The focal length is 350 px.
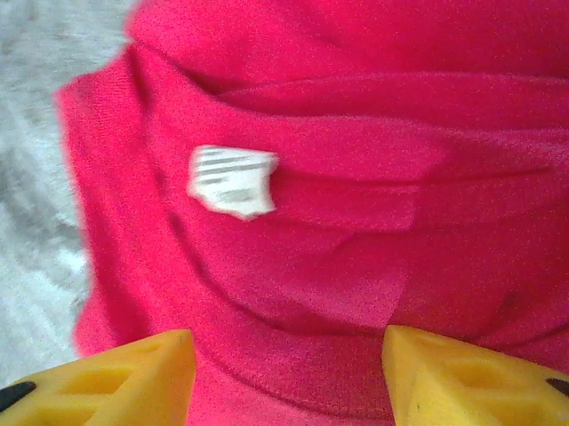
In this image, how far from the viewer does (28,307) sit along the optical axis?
0.27 metres

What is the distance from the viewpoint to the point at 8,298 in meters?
0.29

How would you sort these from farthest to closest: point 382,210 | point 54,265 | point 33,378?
point 54,265 > point 382,210 > point 33,378

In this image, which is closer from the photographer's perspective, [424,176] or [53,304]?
[424,176]

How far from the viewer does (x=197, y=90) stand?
11.7cm

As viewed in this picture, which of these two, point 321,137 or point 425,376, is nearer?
point 425,376

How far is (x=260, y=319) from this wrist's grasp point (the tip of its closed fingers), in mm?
18

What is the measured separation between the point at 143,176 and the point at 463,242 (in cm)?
11.4

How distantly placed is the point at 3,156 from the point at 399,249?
0.33 meters

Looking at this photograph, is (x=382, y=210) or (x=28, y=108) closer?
(x=382, y=210)

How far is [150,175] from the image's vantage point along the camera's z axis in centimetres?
13.5

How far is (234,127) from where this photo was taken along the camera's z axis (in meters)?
0.11

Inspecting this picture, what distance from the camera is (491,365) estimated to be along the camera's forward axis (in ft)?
0.23

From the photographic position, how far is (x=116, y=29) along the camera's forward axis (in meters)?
0.20

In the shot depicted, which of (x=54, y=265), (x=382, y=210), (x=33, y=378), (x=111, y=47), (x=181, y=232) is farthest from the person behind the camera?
(x=54, y=265)

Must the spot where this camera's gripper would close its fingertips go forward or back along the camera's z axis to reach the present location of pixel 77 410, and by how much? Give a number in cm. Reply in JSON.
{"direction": "back", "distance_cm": 3.5}

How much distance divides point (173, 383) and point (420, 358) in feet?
0.18

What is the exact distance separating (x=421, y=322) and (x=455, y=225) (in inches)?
1.03

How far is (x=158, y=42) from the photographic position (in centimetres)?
12.9

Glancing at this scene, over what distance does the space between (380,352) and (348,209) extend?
4.1cm

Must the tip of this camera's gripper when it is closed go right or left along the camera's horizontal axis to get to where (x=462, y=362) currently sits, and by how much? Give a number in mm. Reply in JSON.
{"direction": "right", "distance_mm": 36}

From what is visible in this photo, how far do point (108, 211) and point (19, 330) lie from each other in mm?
224

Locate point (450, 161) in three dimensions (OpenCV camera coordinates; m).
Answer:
(0.040, -0.013, 0.084)

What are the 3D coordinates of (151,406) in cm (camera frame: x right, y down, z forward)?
(-2.6, 3.7, 6.7)

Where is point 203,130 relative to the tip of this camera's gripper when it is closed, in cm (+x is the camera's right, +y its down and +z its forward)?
(-2.8, -6.3, 2.1)

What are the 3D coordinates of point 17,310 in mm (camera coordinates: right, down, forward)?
(-221, 80, 283)

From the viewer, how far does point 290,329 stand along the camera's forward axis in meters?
0.11
